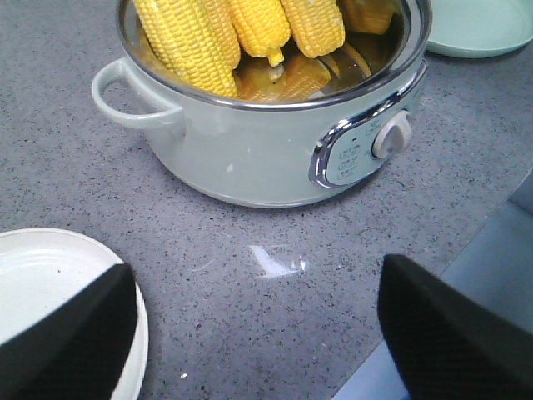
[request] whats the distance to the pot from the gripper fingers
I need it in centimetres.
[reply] 17.5
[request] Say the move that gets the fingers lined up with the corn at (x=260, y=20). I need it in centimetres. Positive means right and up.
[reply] 0.8, 7.1
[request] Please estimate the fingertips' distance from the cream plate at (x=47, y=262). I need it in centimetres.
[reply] 27.0
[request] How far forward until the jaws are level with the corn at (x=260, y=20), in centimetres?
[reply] 28.6
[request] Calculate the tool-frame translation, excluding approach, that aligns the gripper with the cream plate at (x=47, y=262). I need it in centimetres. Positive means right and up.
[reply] -16.4, -10.8
